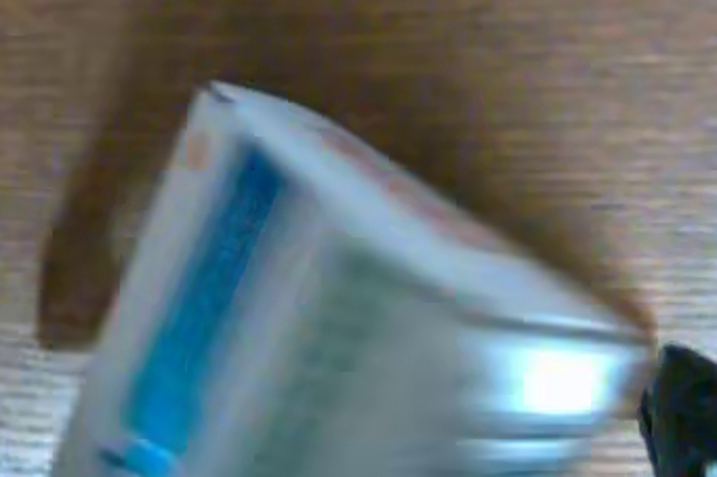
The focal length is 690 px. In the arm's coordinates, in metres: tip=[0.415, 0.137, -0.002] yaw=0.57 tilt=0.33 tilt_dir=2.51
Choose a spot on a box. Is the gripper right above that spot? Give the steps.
Box: at (322, 335)
Spot straight below the gripper: (317, 388)
Offset right in the picture ≈ 0.003 m
Offset up in the picture ≈ 0.015 m
Picture right, in the arm's axes = (cos(yaw), sin(yaw)) = (cos(0.57), sin(0.57)) = (0.842, 0.540)
Picture up, in the arm's axes = (-sin(yaw), cos(yaw)) = (-0.540, 0.842)
Move = offset right × picture right + offset up × picture up = 0.003 × (0.842, 0.540) + 0.015 × (-0.540, 0.842) = (-0.006, 0.014) m
New position = tip + move = (0.415, 0.137) + (-0.006, 0.014) = (0.409, 0.151) m
Distance to move = √((-0.006)² + 0.014²) = 0.015 m
Lined up (within 0.02 m)? 0.015 < 0.02, so yes
